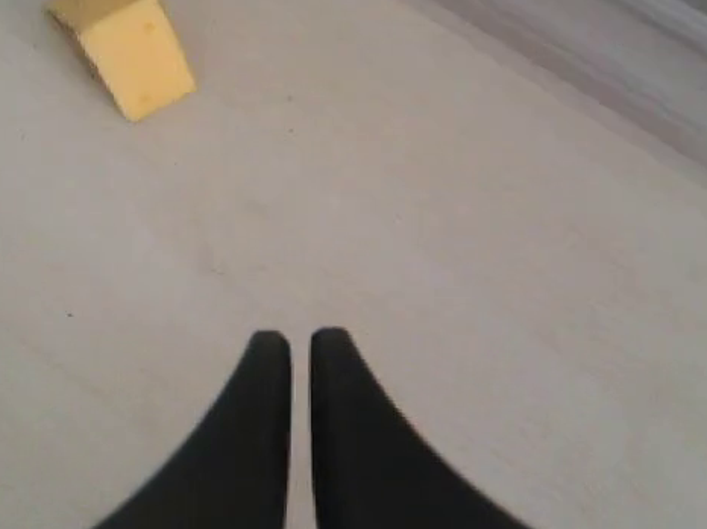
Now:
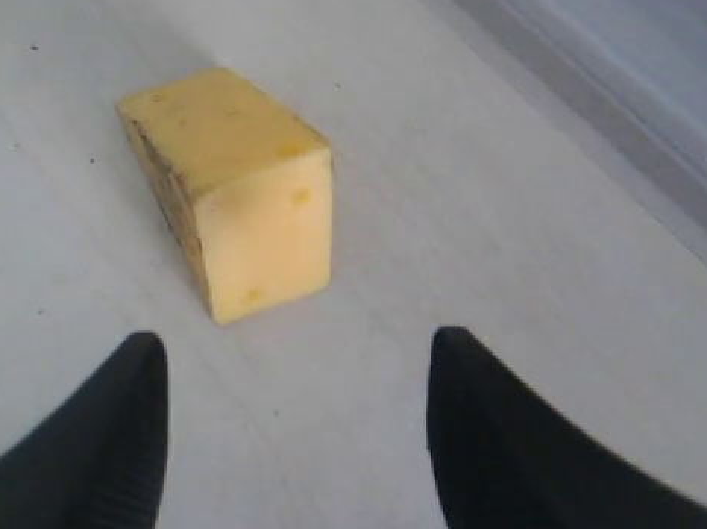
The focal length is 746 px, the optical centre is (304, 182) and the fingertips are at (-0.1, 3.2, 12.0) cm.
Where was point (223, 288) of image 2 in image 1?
[123, 96]
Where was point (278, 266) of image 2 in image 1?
[154, 77]
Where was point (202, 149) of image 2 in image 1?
[83, 10]
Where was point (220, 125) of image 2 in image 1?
out of view
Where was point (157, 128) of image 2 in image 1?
[62, 10]
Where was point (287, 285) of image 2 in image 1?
[165, 90]
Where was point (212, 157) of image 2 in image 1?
[91, 13]
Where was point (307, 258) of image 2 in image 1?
[170, 70]
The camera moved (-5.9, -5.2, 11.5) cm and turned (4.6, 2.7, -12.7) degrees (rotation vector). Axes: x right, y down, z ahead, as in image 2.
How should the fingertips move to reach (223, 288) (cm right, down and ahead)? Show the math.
In image 1: (123, 96)
Lens distortion: small
Without the rotation = (123, 96) rotated by (-4.6, -2.7, 12.7) degrees = (104, 113)
Shift in y = 113 - 288 = -175 px
Pixels from centre = 113 - 182 = -69 px
Depth = (focal length * move down - pixels from centre * move ahead) / shift = (746 * (-5.2) - (-69) * 11.5) / (-175) = (-3879.2 - (-793.5)) / (-175) = -3085.7 / (-175) = 17.6 cm
Right of the camera = (x - centre x) * depth / focal length = (223 - 304) * 17.6 / 746 = -1.9 cm
Down from the camera = (y - centre y) * depth / focal length = (288 - 182) * 17.6 / 746 = 2.5 cm
From the fingertips = (right, down, depth) - fingertips = (-1.9, 2.5, 17.6) - (-0.1, 3.2, 12.0) = (-1.8, -0.7, 5.6) cm
Between the fingers? no
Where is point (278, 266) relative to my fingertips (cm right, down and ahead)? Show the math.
In image 1: (154, 77)
Lens distortion: small
Without the rotation = (154, 77) rotated by (-4.6, -2.7, 12.7) degrees = (139, 102)
Shift in y = 102 - 266 = -164 px
Pixels from centre = 102 - 182 = -80 px
Depth = (focal length * move down - pixels from centre * move ahead) / shift = (746 * (-5.2) - (-80) * 11.5) / (-164) = (-3879.2 - (-920)) / (-164) = -2959.2 / (-164) = 18.0 cm
Right of the camera = (x - centre x) * depth / focal length = (278 - 304) * 18.0 / 746 = -0.6 cm
Down from the camera = (y - centre y) * depth / focal length = (266 - 182) * 18.0 / 746 = 2.0 cm
From the fingertips = (right, down, depth) - fingertips = (-0.6, 2.0, 18.0) - (-0.1, 3.2, 12.0) = (-0.5, -1.2, 6.0) cm
Between the fingers? no
